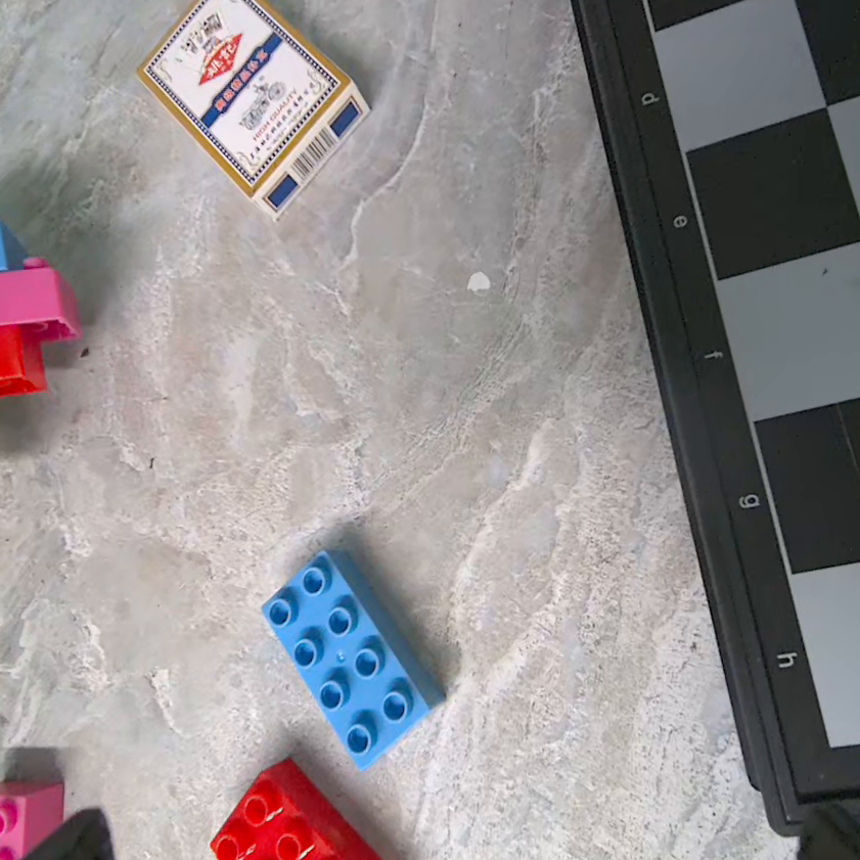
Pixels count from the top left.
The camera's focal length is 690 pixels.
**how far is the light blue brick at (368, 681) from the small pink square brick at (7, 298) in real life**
7.5 inches.

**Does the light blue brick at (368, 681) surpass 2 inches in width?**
No.

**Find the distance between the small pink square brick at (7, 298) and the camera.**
10.3 inches.

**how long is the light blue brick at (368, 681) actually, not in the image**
2.4 inches.

